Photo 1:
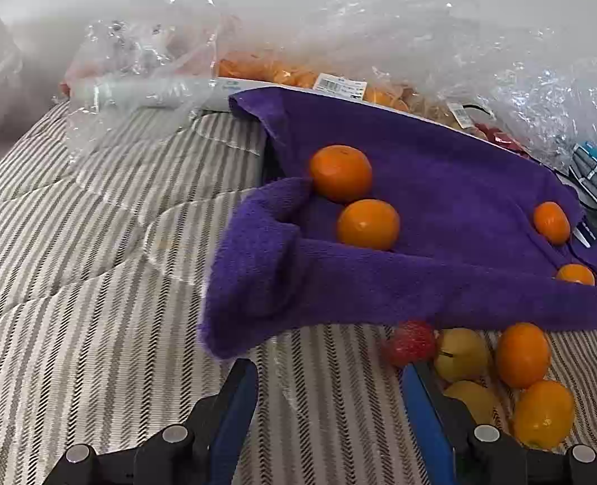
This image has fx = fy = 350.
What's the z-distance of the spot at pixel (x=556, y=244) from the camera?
0.25 meters.
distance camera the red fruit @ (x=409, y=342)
0.14 meters.
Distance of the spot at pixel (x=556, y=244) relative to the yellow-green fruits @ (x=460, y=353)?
0.20 meters.
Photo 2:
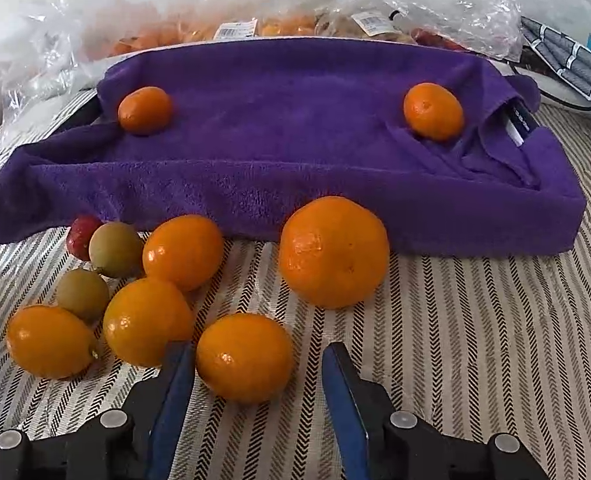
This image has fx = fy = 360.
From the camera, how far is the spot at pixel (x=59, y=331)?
0.11 meters.
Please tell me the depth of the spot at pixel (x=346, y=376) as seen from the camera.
0.09 meters.
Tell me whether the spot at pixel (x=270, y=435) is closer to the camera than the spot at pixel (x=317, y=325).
Yes.
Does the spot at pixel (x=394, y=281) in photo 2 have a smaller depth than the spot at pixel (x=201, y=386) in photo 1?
No.
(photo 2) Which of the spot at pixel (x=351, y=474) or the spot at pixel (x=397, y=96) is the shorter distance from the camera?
The spot at pixel (x=351, y=474).
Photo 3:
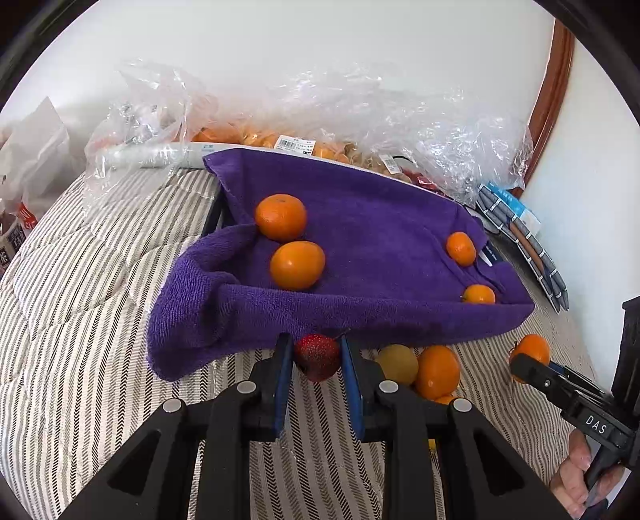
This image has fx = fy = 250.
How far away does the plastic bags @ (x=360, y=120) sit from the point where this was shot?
0.35 meters.
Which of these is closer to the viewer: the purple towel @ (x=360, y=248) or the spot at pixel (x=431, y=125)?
The purple towel @ (x=360, y=248).
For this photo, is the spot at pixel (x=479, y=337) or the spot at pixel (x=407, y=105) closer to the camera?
The spot at pixel (x=479, y=337).
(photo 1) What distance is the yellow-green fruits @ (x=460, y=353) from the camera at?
0.13 meters.
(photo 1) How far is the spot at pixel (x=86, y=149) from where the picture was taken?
0.20 meters.
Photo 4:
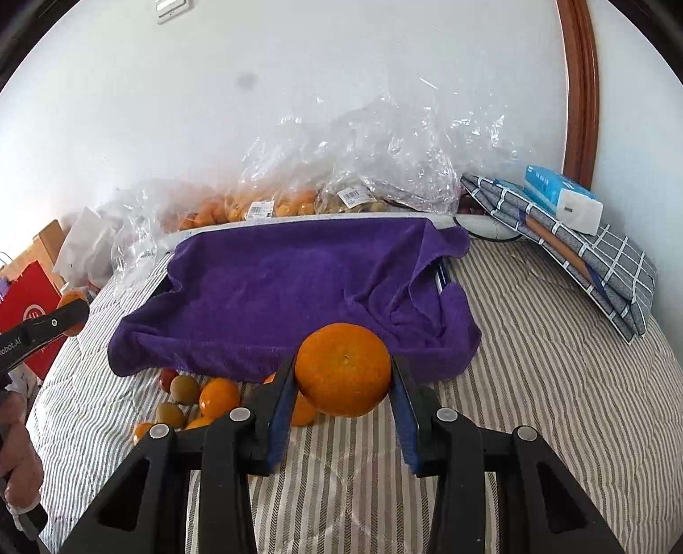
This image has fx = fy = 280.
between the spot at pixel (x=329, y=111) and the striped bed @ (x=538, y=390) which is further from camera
The spot at pixel (x=329, y=111).
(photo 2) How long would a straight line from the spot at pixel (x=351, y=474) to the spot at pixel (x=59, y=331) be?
0.11 meters.
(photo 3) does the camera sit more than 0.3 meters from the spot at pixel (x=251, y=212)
No.
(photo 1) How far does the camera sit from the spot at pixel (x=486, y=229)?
0.25 meters.
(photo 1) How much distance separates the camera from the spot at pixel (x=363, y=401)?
0.13 meters.
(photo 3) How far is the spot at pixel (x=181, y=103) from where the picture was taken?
0.17 meters.
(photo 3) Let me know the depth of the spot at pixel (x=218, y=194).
0.17 meters.
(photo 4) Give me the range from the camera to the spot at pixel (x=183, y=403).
0.19 meters.
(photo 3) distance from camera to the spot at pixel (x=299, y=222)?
0.19 meters.
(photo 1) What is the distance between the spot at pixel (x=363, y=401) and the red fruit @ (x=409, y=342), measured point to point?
0.03 meters.
